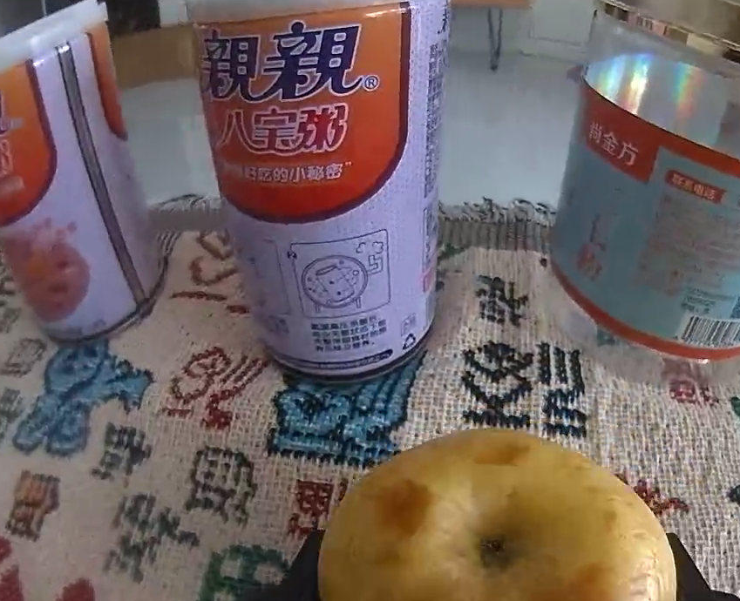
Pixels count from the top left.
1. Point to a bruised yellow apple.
(499,591)
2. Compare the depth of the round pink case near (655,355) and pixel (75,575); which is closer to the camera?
Not visible
